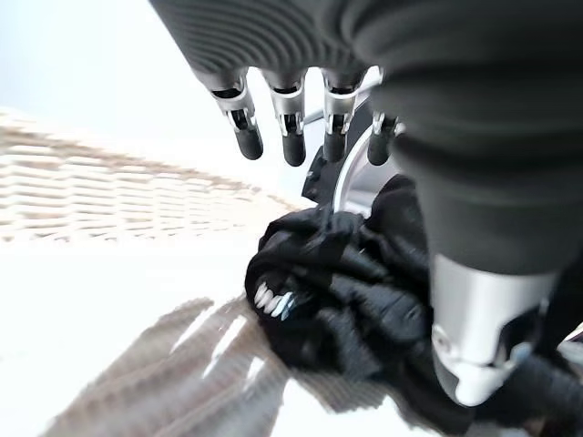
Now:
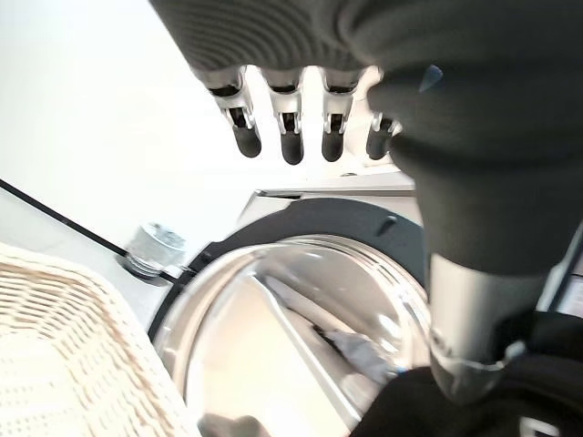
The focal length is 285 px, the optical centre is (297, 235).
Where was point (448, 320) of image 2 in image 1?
on the gripper
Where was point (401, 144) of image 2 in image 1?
on the gripper
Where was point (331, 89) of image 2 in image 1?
on the gripper
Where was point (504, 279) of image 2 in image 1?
on the gripper
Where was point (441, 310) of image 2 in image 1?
on the gripper
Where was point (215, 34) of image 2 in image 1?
on the gripper
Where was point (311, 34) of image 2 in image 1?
on the gripper
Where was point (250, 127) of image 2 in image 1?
on the gripper
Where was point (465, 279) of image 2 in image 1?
on the gripper
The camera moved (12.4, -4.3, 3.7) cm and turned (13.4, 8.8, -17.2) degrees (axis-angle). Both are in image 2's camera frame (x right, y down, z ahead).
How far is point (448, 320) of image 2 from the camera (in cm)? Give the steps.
Match in image 1: it moves with the camera, so can't triangulate
Estimated depth ≈ 7.4 cm
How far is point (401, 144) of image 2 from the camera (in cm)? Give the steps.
Match in image 1: it moves with the camera, so can't triangulate
Estimated depth ≈ 6.2 cm
